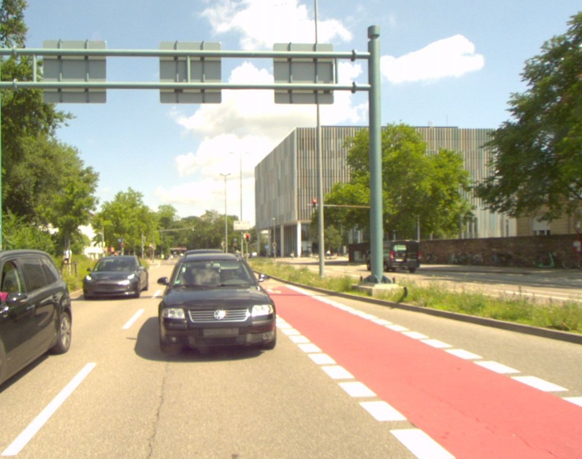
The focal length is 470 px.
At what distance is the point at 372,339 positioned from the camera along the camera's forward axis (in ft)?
28.1

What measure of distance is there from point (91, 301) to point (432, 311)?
1002cm

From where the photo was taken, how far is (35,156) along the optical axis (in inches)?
1259

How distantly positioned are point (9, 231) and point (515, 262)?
3548cm

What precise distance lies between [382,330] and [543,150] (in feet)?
86.6

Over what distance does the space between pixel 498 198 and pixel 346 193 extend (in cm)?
1947

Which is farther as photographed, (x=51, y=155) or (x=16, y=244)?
(x=51, y=155)

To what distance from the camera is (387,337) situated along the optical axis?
28.5 ft

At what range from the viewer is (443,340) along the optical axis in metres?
8.39

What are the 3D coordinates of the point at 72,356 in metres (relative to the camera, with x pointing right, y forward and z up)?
(-3.57, 6.96, -2.06)

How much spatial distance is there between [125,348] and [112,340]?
92 centimetres

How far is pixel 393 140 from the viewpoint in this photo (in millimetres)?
57768

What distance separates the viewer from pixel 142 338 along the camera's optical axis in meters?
8.51

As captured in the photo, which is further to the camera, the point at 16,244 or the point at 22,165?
the point at 22,165

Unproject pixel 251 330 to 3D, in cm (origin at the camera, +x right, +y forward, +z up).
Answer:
(-59, 633, -138)

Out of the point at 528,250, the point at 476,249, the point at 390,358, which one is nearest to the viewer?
the point at 390,358

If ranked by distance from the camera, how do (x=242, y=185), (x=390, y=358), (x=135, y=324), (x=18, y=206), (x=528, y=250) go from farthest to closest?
(x=242, y=185), (x=528, y=250), (x=18, y=206), (x=135, y=324), (x=390, y=358)

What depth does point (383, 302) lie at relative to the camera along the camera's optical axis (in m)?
12.7

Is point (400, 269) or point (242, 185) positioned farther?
point (242, 185)

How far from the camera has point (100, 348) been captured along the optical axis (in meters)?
7.60

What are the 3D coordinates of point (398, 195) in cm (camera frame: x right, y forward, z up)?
(1047, 5415, 347)

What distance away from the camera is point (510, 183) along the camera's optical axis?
36545 mm

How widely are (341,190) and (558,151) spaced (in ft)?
81.7
